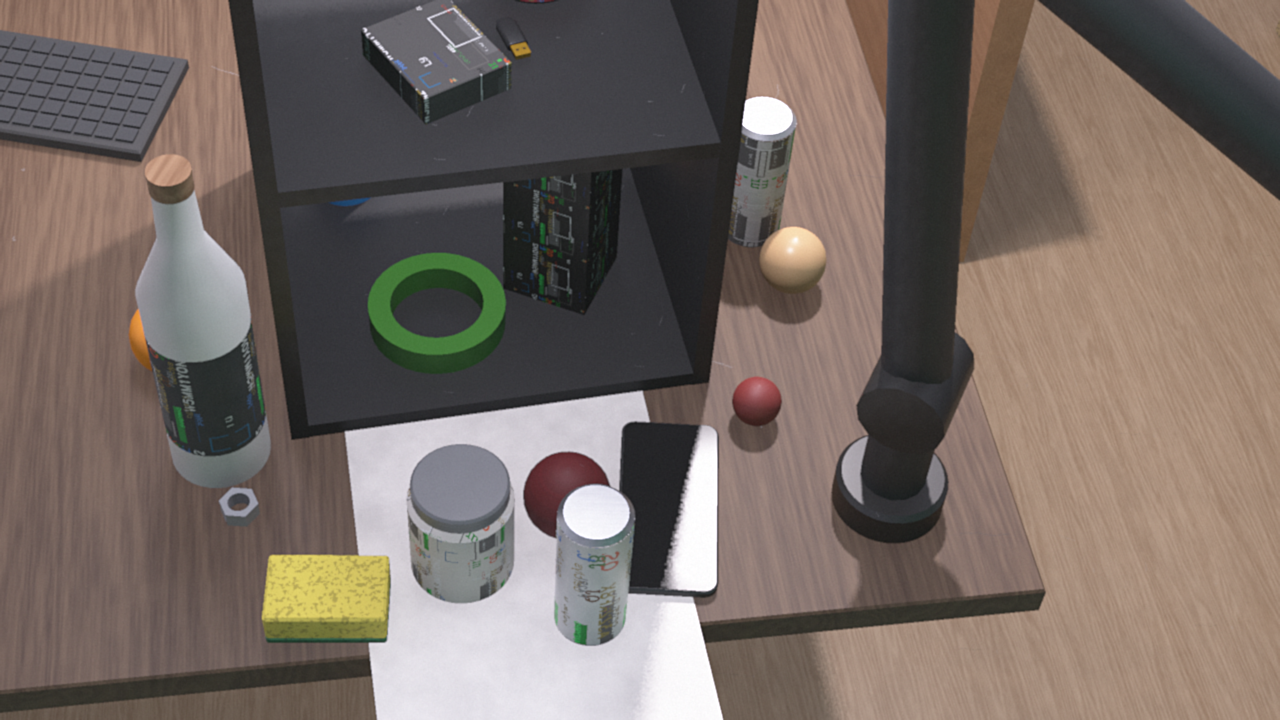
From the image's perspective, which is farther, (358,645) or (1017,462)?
(1017,462)

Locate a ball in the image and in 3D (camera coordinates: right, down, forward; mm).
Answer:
(756, 401), at (92, 33, 1471)

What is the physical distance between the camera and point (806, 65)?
178.9 centimetres

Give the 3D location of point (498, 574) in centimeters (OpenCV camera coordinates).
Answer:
(-10.3, 15.7, 136.1)

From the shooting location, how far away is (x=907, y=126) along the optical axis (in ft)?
3.77

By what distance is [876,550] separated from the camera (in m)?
1.43

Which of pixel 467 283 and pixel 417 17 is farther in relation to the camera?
pixel 467 283

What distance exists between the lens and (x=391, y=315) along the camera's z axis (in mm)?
1503

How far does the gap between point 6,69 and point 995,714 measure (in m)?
1.27

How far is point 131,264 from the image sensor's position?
1.58 m

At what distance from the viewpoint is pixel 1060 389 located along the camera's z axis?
246.8 cm

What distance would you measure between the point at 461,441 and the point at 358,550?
5.03 inches

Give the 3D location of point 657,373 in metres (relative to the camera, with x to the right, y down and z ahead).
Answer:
(0.014, 0.011, 1.510)

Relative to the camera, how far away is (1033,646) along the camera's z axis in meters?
2.21

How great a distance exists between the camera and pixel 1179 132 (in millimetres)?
2810

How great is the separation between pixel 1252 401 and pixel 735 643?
806mm

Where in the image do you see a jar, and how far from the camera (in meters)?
(461, 523), 1.297 meters

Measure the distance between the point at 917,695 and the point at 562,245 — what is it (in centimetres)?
90.3

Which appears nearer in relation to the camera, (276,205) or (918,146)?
(918,146)
